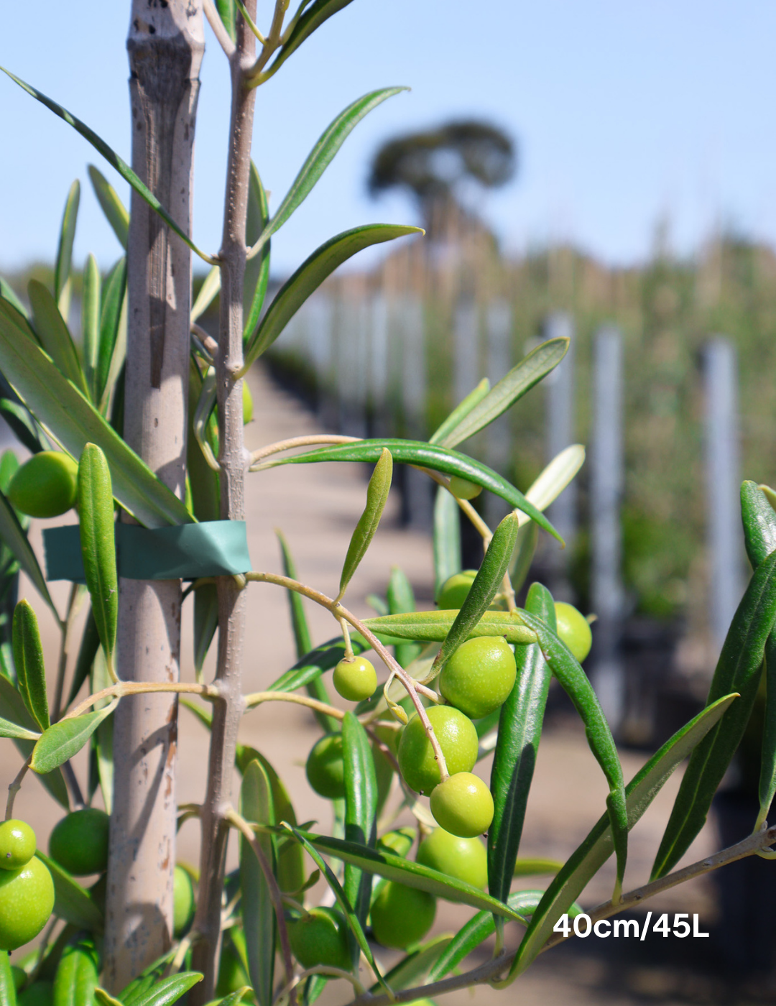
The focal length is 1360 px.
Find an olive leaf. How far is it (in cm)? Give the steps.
Position in the image: (98, 545)
Edges: (90, 444), (111, 675)
Apparent size = √((111 − 90)² + (675 − 444)²) = 232 px
Physical size ≈ 4.5 cm
Distance from the camera = focal length × physical size / apparent size = 1360 × 4.5 / 232 = 26.4 cm
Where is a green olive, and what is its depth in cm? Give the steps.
Position in the image: (449, 742)
Edges: (404, 777), (468, 718)
Apparent size = √((468 − 404)² + (777 − 718)²) = 87 px
Physical size ≈ 1.7 cm
Distance from the camera = focal length × physical size / apparent size = 1360 × 1.7 / 87 = 26.6 cm
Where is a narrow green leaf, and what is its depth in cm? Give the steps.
Position in the image: (519, 749)
Edges: (497, 897), (542, 586)
Apparent size = √((542 − 497)² + (897 − 586)²) = 314 px
Physical size ≈ 6.6 cm
Distance from the camera = focal length × physical size / apparent size = 1360 × 6.6 / 314 = 28.6 cm
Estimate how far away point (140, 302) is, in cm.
29.6
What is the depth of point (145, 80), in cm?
29.1
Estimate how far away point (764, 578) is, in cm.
26.8
